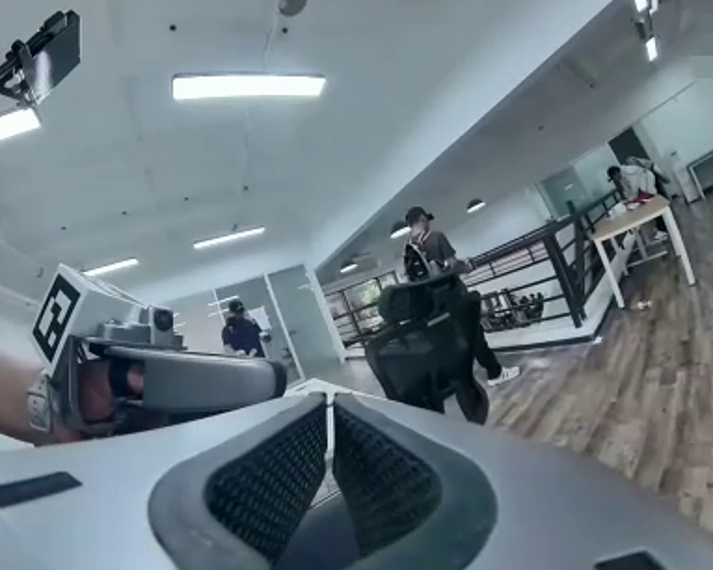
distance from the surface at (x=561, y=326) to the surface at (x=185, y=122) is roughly 4.34 m
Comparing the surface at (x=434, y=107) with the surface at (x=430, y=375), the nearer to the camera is the surface at (x=430, y=375).
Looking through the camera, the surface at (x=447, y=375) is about 1.11 m away.
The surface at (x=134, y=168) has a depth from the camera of 2.69 m.
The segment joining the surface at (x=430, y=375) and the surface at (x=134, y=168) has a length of 3.84 m.
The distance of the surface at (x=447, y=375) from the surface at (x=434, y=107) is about 2.62 m.
